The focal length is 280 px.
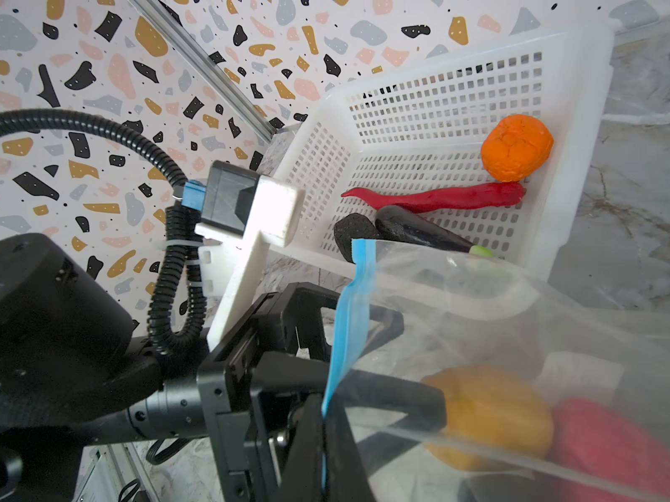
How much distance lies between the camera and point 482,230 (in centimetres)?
32.3

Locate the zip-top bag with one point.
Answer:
(537,304)

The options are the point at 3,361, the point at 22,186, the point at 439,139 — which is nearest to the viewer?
the point at 3,361

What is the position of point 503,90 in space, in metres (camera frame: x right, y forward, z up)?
(0.182, 0.311, 0.163)

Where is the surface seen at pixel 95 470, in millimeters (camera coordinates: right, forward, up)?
(-473, 540, -406)

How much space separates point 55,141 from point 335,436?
692mm

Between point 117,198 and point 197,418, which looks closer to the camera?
point 197,418

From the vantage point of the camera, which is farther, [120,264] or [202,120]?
[202,120]

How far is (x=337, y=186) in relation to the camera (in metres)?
0.479

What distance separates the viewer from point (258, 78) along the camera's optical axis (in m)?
0.636

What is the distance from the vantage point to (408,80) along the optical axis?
0.360 meters

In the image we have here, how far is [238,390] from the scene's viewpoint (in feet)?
0.407

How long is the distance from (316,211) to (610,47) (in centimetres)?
35.0

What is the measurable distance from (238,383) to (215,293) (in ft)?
0.151

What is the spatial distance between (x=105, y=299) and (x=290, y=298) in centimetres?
9.6

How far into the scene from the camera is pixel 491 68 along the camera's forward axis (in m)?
0.302

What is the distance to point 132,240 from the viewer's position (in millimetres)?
585

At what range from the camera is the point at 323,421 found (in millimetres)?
80
